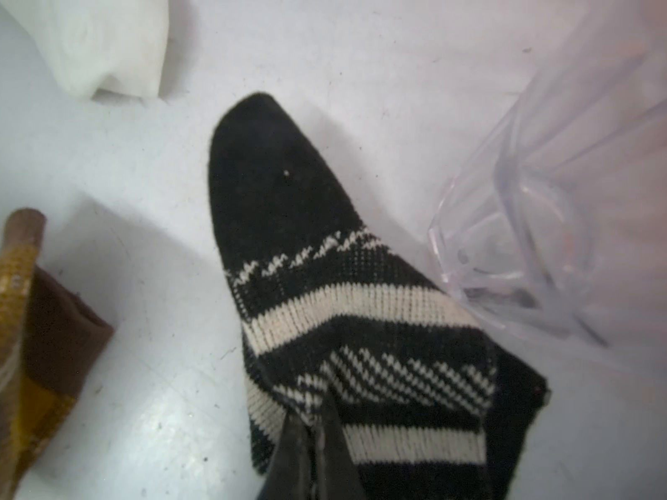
From the viewpoint of this photo, the point at (415, 466) is 3.3 inches away.
Of the point at (26, 264) and the point at (376, 107), the camera is farther from the point at (376, 107).
By my estimate, the point at (352, 381) is 3.3 inches from the camera.
